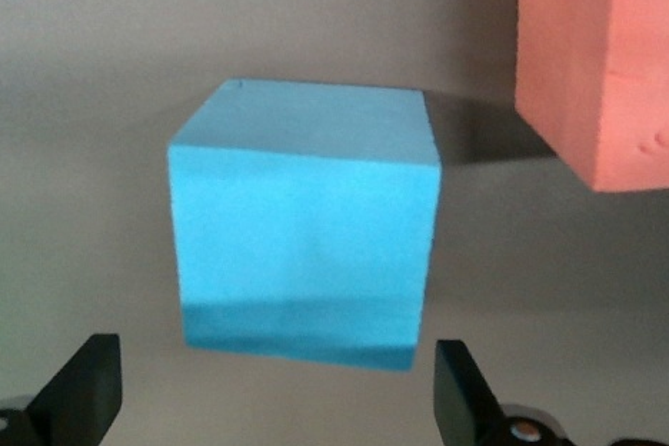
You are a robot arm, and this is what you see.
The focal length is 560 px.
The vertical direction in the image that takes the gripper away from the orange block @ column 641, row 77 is down.
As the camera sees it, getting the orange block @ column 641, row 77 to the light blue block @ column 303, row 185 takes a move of 0.068 metres left, 0.022 metres down and 0.013 metres forward.
